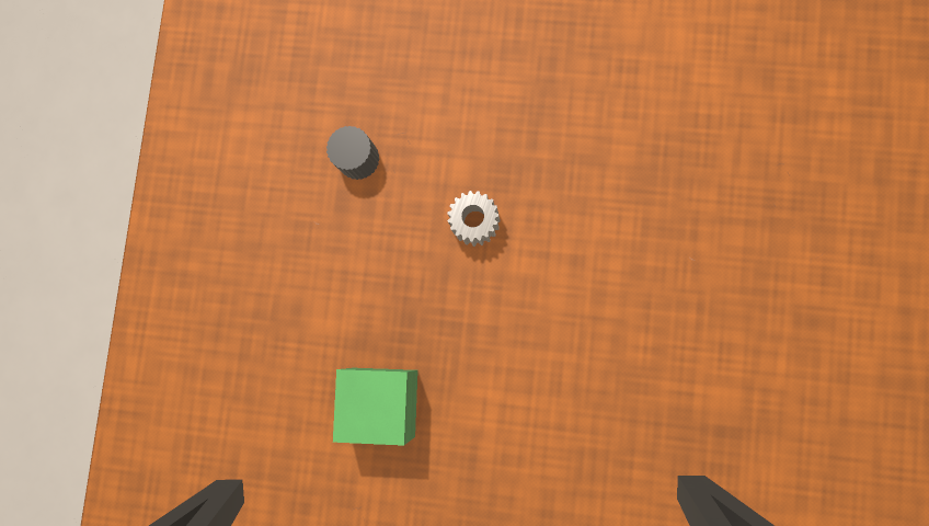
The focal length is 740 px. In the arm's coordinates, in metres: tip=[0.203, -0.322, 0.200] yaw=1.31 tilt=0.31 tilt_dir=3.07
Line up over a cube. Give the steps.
Cube: pixel (375, 406)
Going straight down, the gripper lands at: (509, 391)
Gap right in the image ≈ -0.069 m
Gap up in the image ≈ -0.005 m
Image right, in the arm's axes = (cos(yaw), sin(yaw)) = (cos(1.31), sin(1.31)) = (0.258, 0.966)
Image up, in the arm's axes = (-sin(yaw), cos(yaw)) = (-0.966, 0.258)
Move = gap right × image right + gap up × image up = -0.069 × (0.258, 0.966) + (-0.005) × (-0.966, 0.258) = (-0.013, -0.068) m
New position = tip + move = (0.203, -0.322) + (-0.013, -0.068) = (0.190, -0.390) m
Distance to move = √((-0.013)² + (-0.068)²) = 0.069 m
Lined up before the move (within 0.02 m)? 0.069 ≥ 0.02, so no
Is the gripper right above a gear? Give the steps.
Gear: pixel (470, 206)
Going straight down, the gripper lands at: (509, 391)
Gap right in the image ≈ -0.021 m
Gap up in the image ≈ 0.104 m
Image right, in the arm's axes = (cos(yaw), sin(yaw)) = (cos(1.31), sin(1.31)) = (0.258, 0.966)
Image up, in the arm's axes = (-sin(yaw), cos(yaw)) = (-0.966, 0.258)
Move = gap right × image right + gap up × image up = -0.021 × (0.258, 0.966) + 0.104 × (-0.966, 0.258) = (-0.106, 0.007) m
New position = tip + move = (0.203, -0.322) + (-0.106, 0.007) = (0.097, -0.315) m
Distance to move = √((-0.106)² + 0.007²) = 0.106 m
Lined up (within 0.02 m)? 0.106 ≥ 0.02, so no
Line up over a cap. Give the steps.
Cap: pixel (353, 152)
Going straight down, the gripper lands at: (509, 391)
Gap right in the image ≈ -0.086 m
Gap up in the image ≈ 0.134 m
Image right, in the arm's axes = (cos(yaw), sin(yaw)) = (cos(1.31), sin(1.31)) = (0.258, 0.966)
Image up, in the arm's axes = (-sin(yaw), cos(yaw)) = (-0.966, 0.258)
Move = gap right × image right + gap up × image up = -0.086 × (0.258, 0.966) + 0.134 × (-0.966, 0.258) = (-0.152, -0.049) m
New position = tip + move = (0.203, -0.322) + (-0.152, -0.049) = (0.051, -0.371) m
Distance to move = √((-0.152)² + (-0.049)²) = 0.160 m
Lined up before the move (within 0.02 m)? 0.160 ≥ 0.02, so no
